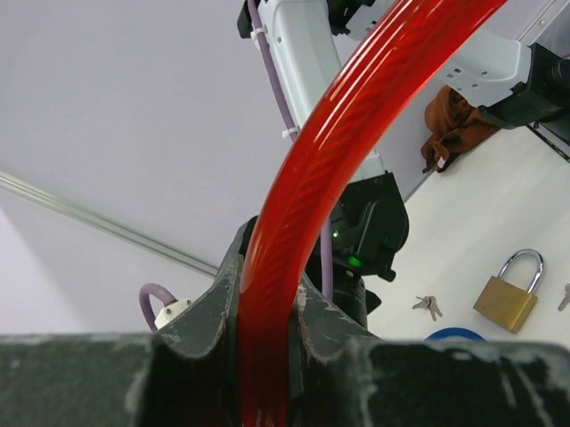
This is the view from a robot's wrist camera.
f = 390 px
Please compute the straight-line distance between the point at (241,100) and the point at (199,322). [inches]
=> About 29.6 inches.
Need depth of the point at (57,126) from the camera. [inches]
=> About 32.9 inches.
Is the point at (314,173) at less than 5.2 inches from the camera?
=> Yes.
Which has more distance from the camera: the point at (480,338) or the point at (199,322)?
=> The point at (480,338).
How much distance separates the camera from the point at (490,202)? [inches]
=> About 23.3 inches.
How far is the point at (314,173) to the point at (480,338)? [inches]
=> About 20.1 inches.
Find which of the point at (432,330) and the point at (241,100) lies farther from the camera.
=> The point at (241,100).
